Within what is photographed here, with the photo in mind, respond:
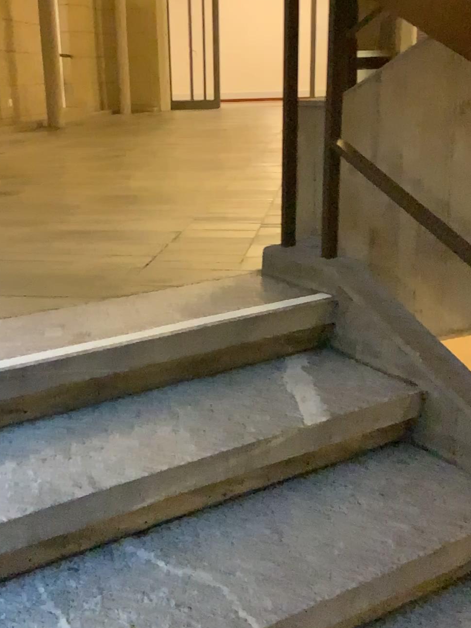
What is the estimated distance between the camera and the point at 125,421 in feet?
5.67

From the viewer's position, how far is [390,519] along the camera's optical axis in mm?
1633

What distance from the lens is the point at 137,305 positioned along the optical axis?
6.74ft

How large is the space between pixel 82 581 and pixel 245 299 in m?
0.92

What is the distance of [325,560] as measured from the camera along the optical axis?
150 centimetres

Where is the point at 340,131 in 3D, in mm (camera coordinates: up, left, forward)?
(500, -287, 2129)

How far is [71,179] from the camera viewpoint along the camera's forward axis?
433 cm

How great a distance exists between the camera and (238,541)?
156cm

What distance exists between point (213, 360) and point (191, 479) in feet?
1.43

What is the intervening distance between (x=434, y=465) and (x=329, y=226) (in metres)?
0.75

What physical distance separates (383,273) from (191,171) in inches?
92.7

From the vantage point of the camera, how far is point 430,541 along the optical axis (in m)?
1.57

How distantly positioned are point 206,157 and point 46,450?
358 cm

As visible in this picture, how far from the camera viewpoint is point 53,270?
2437 mm

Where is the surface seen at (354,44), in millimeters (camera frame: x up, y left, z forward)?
(711, -315, 2046)

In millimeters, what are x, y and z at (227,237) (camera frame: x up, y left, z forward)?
(282, 29, 2833)

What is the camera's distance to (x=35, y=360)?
1.69 meters

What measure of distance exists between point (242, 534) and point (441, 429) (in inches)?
23.4
